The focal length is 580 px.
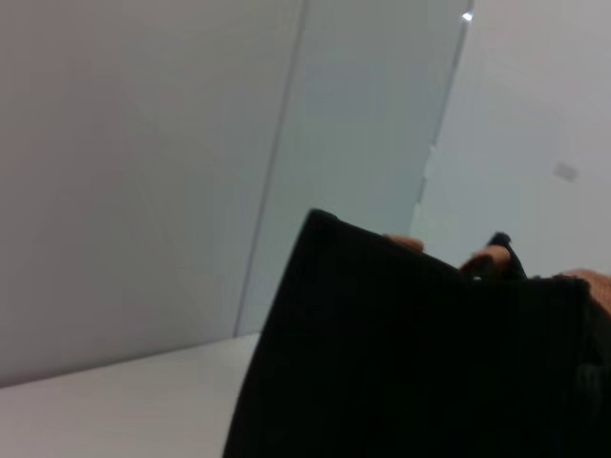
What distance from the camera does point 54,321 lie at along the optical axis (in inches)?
18.98

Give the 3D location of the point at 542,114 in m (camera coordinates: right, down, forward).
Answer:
(0.367, -0.177, 0.884)

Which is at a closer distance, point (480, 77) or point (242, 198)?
point (242, 198)

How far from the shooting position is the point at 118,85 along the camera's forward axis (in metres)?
0.457

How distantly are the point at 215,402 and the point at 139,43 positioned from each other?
31.9cm

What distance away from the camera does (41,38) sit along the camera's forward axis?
1.309 feet

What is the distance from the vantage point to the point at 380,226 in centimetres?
89.8

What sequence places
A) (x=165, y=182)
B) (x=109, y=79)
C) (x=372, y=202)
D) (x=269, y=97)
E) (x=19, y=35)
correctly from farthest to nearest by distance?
(x=372, y=202) > (x=269, y=97) > (x=165, y=182) > (x=109, y=79) > (x=19, y=35)

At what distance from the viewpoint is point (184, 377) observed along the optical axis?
56.7 centimetres

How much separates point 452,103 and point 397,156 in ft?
0.495

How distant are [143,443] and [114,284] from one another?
0.142m

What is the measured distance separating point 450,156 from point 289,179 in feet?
1.235

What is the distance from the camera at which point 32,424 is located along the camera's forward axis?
436 mm

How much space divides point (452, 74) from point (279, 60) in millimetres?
434

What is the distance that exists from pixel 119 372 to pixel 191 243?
13.7 cm

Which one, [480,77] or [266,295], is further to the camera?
[480,77]

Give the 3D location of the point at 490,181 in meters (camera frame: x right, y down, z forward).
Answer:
(0.301, -0.079, 0.919)

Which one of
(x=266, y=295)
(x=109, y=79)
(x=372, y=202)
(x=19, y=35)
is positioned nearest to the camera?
(x=19, y=35)

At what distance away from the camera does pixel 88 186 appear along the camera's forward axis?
46.5 centimetres

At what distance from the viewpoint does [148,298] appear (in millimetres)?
556

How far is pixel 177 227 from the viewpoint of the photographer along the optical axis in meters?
0.555

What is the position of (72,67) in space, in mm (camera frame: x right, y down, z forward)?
(-163, -119, 422)

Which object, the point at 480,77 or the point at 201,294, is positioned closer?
the point at 201,294
